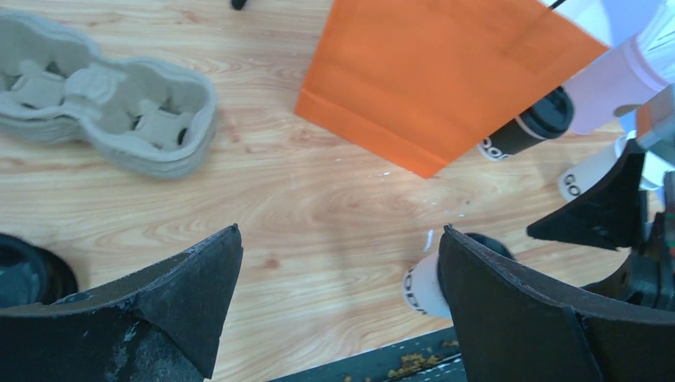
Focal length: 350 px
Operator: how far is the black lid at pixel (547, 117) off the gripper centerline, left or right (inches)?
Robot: Right 10.5 inches.
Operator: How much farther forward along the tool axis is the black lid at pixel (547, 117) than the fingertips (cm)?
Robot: 28.0 centimeters.
